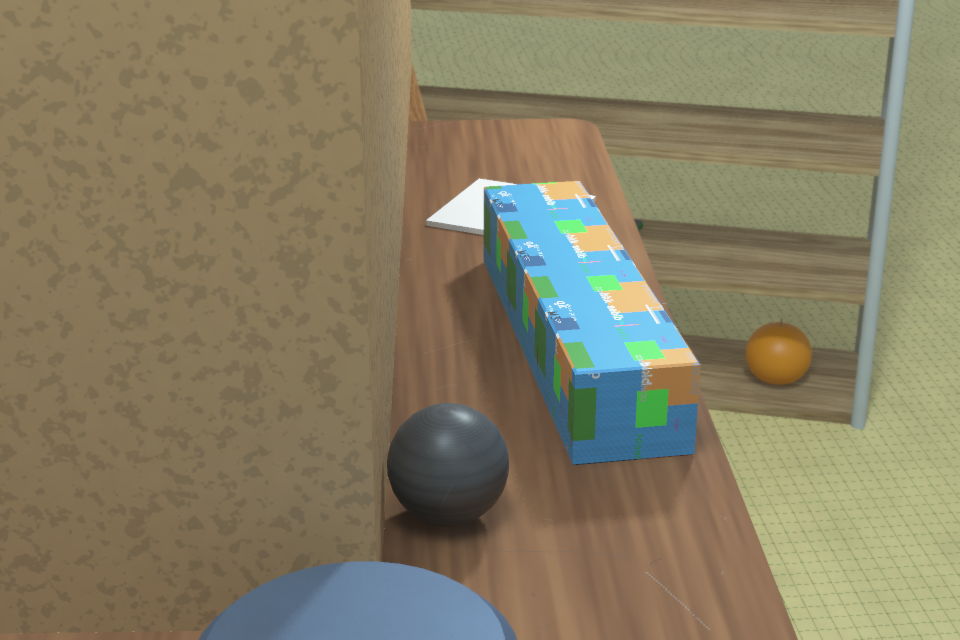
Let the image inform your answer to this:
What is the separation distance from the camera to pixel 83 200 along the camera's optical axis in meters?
0.411

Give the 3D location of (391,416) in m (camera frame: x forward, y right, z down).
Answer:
(0.589, -0.033, 0.036)

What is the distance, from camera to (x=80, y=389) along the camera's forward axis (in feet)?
1.425

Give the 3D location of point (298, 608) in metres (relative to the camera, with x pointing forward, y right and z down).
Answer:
(0.420, -0.048, 0.076)

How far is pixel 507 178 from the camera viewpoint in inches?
32.31

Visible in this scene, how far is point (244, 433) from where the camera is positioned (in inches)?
17.38

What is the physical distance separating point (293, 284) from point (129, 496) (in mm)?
82

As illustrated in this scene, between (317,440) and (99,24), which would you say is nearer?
(99,24)

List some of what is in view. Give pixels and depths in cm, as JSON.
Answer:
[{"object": "box", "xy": [589, 326], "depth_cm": 57.3}]

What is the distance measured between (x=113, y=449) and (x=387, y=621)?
0.306 ft

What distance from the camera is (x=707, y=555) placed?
50.5cm

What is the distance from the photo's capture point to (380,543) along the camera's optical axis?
19.32 inches

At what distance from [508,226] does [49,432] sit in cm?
26.7

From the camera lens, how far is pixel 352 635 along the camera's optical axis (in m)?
0.409

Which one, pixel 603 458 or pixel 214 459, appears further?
pixel 603 458

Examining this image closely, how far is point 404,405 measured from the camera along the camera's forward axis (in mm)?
597

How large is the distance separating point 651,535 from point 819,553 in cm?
114.8

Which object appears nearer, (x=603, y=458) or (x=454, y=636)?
(x=454, y=636)
